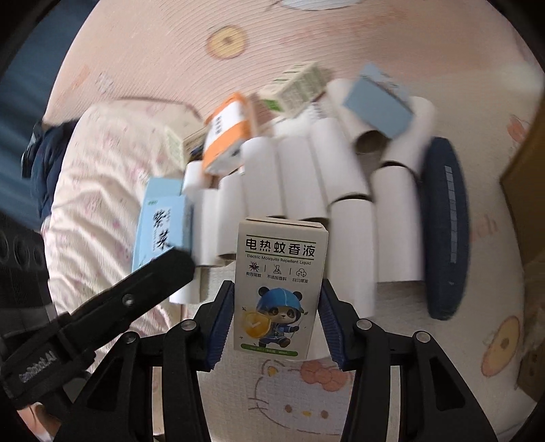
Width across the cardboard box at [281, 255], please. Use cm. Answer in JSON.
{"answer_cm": 4.5}
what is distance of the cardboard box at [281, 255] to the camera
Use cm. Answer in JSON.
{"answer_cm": 10.5}
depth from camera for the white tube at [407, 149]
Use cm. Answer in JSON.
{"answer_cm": 14.0}
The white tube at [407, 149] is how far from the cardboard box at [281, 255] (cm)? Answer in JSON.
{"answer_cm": 14.0}
